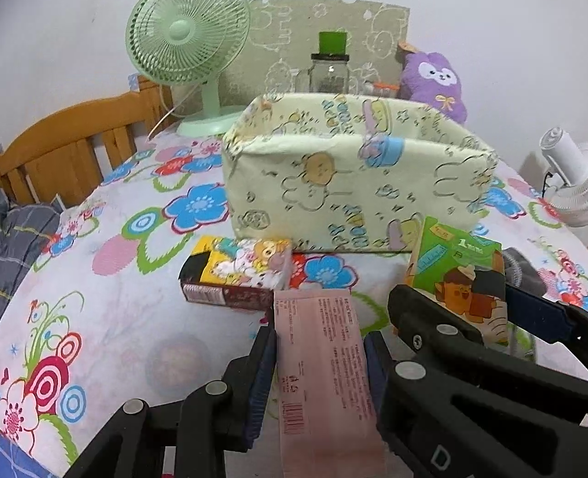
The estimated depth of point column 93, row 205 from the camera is 13 in.
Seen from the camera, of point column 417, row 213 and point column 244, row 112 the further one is point column 244, row 112.
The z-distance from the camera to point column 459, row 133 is 8 in.
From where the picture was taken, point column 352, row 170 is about 7 in away.
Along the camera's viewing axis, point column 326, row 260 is 9 in out.
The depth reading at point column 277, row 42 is 21 in.
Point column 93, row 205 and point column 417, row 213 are 16 in apart.
